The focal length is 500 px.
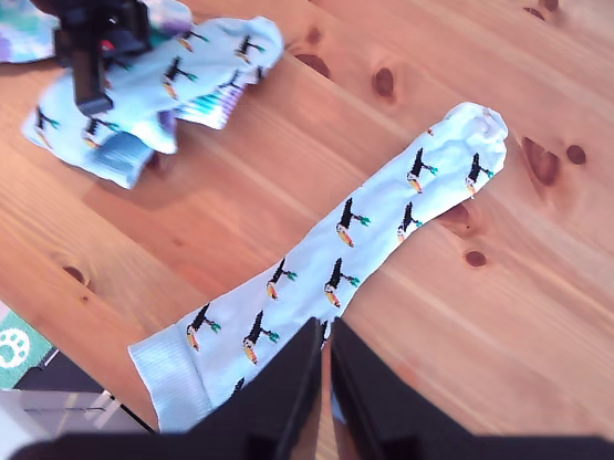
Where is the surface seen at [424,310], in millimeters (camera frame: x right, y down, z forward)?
(80, 55, 340)

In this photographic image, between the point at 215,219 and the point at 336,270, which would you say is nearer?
the point at 336,270

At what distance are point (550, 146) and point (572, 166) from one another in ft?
0.069

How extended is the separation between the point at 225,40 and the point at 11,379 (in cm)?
95.4

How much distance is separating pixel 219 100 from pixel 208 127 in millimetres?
43

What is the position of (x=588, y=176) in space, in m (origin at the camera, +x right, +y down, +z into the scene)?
(0.202, -0.039, 0.358)

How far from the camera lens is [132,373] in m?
0.337

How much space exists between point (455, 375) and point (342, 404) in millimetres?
250

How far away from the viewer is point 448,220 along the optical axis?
0.354m

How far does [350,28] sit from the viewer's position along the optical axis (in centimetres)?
39.5

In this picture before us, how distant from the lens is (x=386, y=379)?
0.315ft

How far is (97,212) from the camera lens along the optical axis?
1.198ft

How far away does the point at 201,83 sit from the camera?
33.3cm

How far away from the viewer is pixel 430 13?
0.395m

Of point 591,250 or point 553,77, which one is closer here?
point 591,250

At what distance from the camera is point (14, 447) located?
1.034 ft
